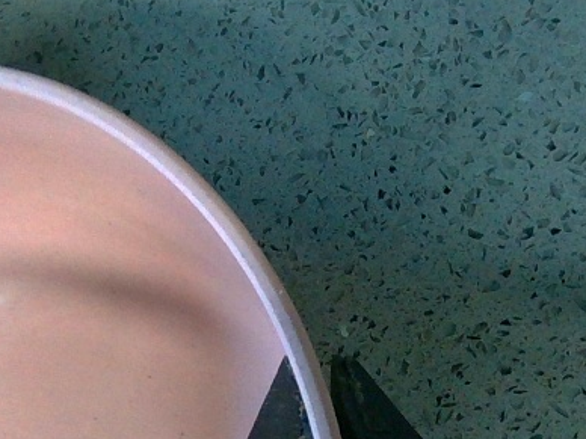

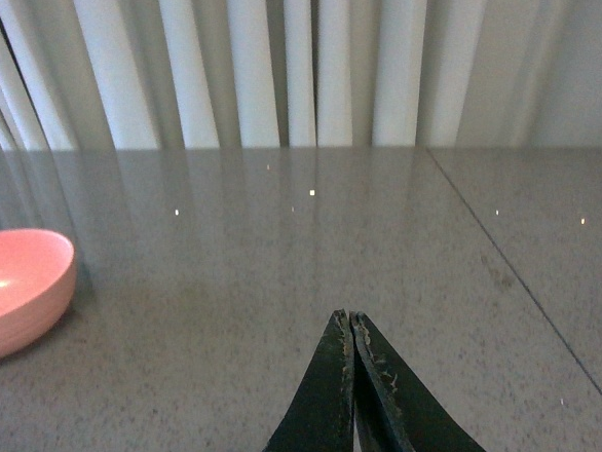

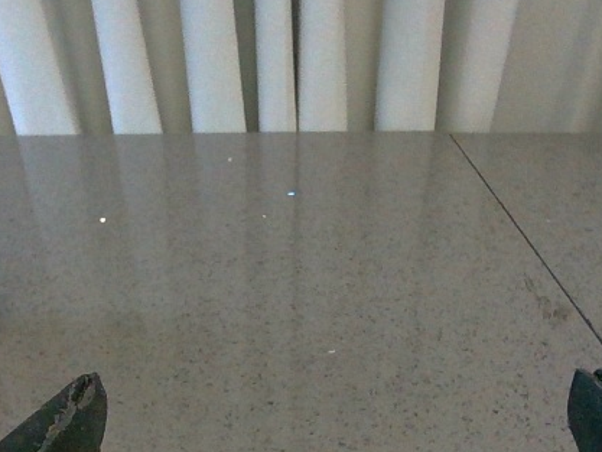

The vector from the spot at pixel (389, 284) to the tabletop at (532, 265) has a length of 4.8 inches.
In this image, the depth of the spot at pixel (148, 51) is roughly 28.2 inches.
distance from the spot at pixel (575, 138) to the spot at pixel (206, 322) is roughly 22.0 inches
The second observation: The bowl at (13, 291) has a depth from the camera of 14.6 inches.
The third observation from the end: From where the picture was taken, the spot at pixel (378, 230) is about 5.6 inches away.
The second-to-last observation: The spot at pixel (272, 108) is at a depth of 28.3 inches.
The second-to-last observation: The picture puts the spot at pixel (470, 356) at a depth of 12.4 inches.
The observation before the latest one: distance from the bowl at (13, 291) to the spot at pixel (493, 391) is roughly 16.2 inches
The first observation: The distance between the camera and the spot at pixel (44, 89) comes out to 2.9 inches.
